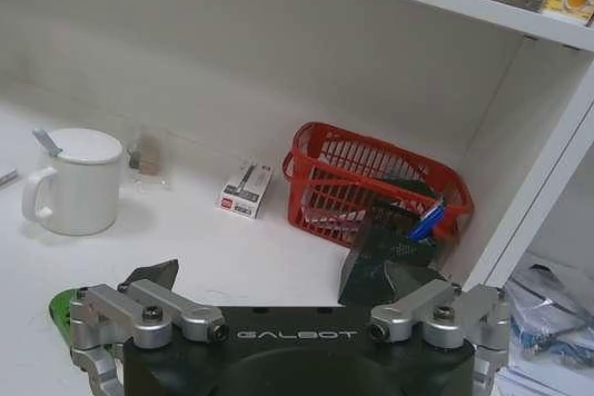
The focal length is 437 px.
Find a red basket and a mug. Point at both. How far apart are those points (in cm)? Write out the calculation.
Red basket: at (377, 191), depth ≈ 55.1 cm
Mug: at (80, 181), depth ≈ 46.0 cm
Difference across the image ≈ 33.9 cm
Depth difference = 55.1 − 46.0 = 9.1 cm
Distance = √(difference across the image² + depth difference²) = √(33.9² + 9.1²) = 35.1 cm
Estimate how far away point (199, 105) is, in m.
0.778
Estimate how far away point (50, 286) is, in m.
0.414
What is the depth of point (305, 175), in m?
0.582
